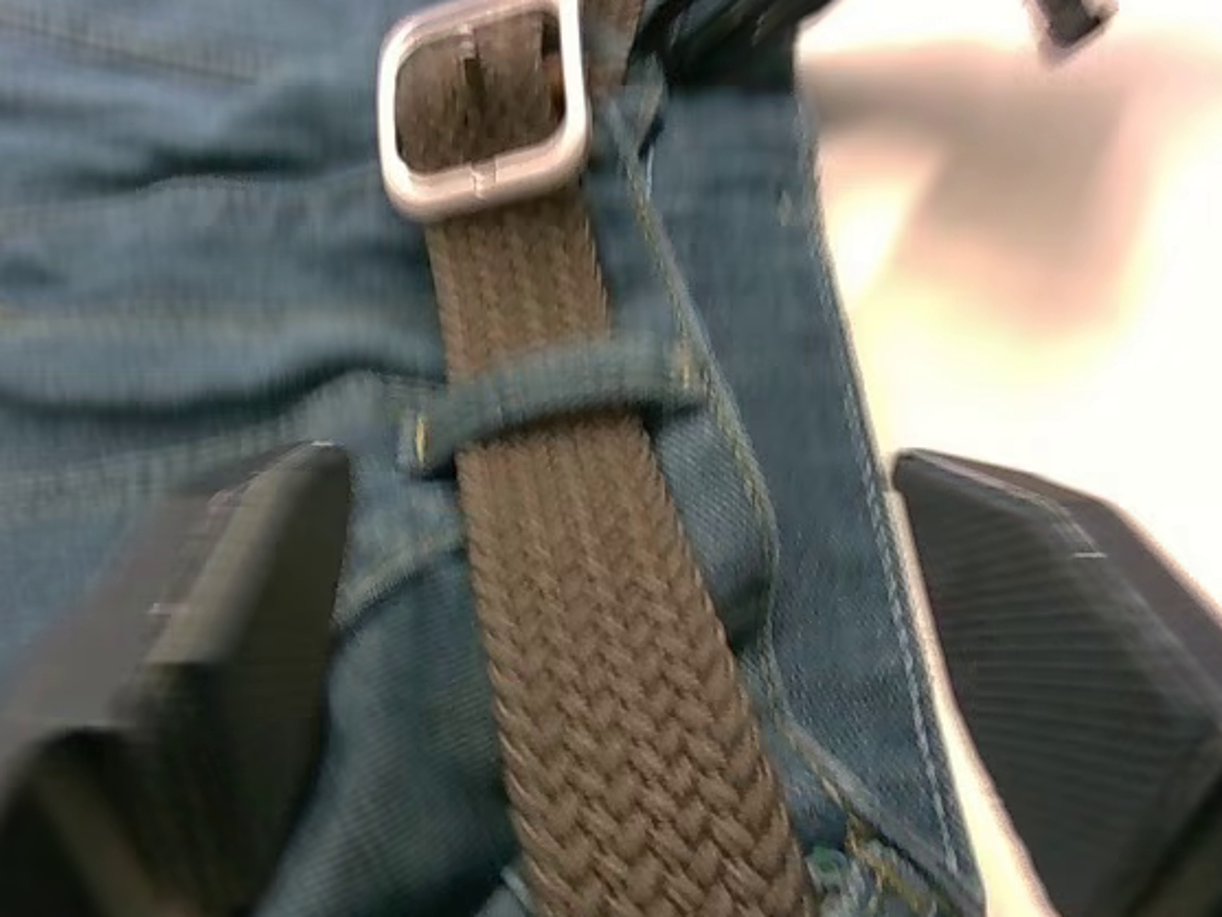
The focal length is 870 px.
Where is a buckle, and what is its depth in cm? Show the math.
Position in the image: (545, 165)
Edges: (378, 103), (581, 87)
Size in pixels = sqrt((581 - 378)**2 + (103 - 87)**2) = 204 px
True size ~ 4.5 cm
Distance from the camera = focal length * true size / size in pixels = 870 * 4.5 / 204 = 19.2 cm
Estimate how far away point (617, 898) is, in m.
0.10
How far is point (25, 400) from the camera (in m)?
0.19
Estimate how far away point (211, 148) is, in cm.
22.8
